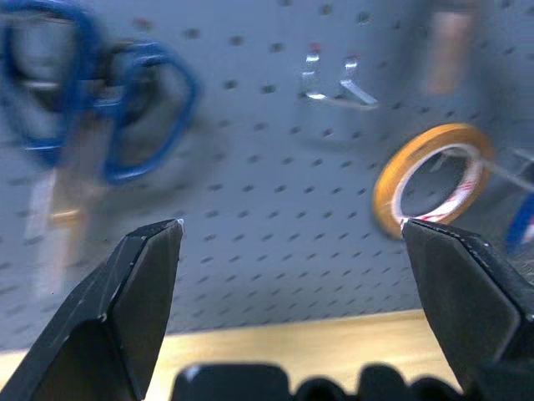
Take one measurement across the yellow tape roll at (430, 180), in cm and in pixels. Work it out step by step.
Physical size ~ 11.0 cm
Endpoints: (380, 225), (483, 135)
Size in the image = sqrt((483 - 380)**2 + (225 - 135)**2) = 137 px
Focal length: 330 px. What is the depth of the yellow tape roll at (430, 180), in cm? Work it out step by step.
Distance = focal length * physical size / size in the image = 330 * 11.0 / 137 = 26.5 cm
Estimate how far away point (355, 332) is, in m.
0.366
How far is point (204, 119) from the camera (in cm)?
20.2
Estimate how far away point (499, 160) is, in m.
0.288
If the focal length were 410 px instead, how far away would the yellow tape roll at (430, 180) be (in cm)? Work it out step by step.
Distance = focal length * physical size / size in the image = 410 * 11.0 / 137 = 32.9 cm
